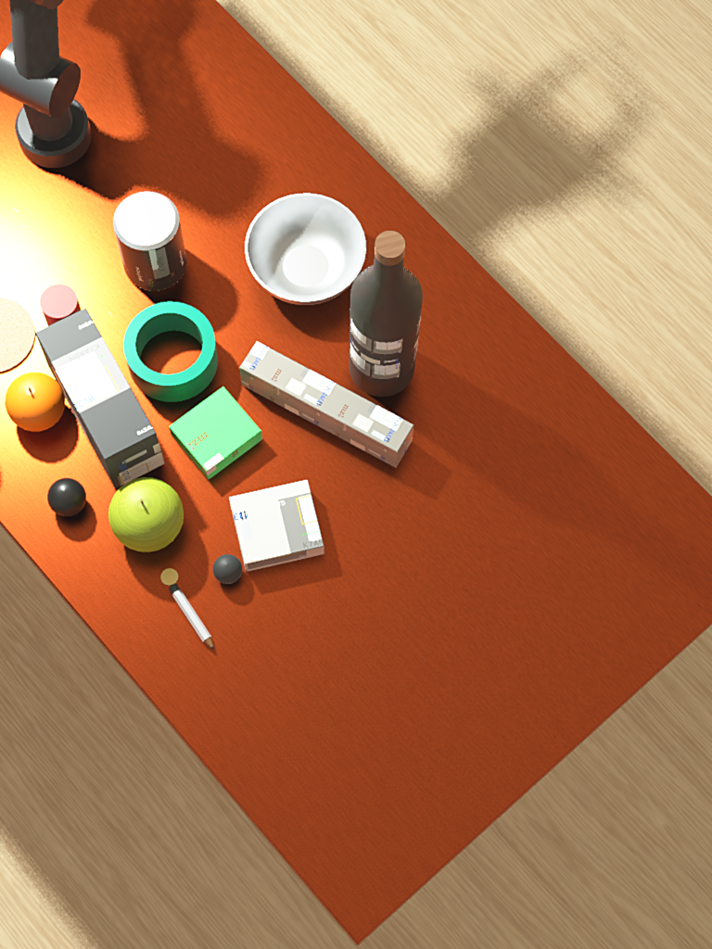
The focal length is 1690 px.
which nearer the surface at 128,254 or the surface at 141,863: the surface at 128,254
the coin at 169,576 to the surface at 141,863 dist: 2.7 feet
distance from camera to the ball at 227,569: 6.0 feet
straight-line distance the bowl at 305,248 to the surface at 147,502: 1.3 feet
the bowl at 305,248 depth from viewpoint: 6.6 feet
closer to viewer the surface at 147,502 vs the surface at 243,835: the surface at 147,502
